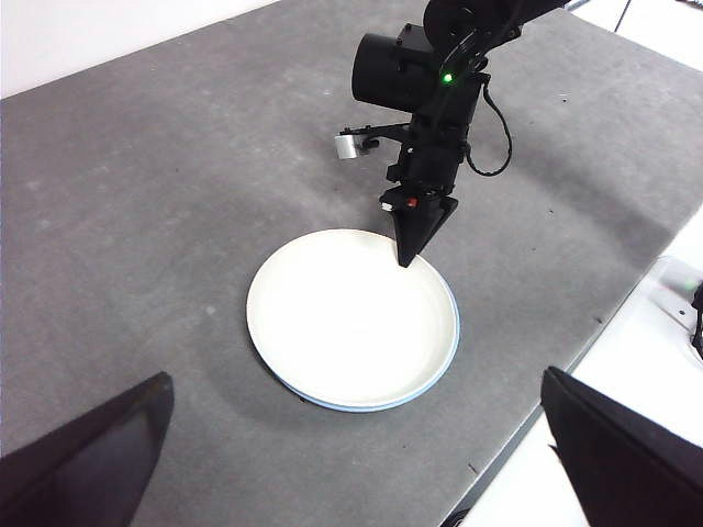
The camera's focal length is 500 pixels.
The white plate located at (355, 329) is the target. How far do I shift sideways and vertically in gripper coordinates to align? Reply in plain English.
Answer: Aligning the claw with the white plate located at (355, 329) in the end effector's frame takes 0.6 cm to the left and 16.0 cm down.
